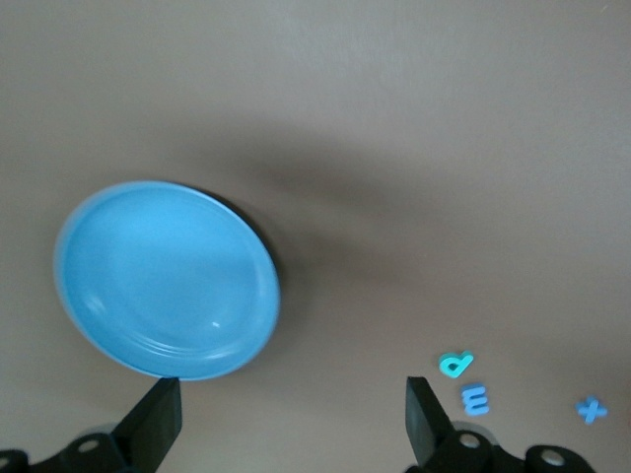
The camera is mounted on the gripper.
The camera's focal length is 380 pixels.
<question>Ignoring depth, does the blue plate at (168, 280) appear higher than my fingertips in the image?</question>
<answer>yes</answer>
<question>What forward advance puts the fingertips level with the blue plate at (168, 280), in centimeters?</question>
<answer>about 20.1 cm</answer>
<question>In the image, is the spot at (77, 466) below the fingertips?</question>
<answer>yes</answer>
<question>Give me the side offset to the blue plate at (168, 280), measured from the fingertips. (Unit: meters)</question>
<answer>left by 0.134 m</answer>
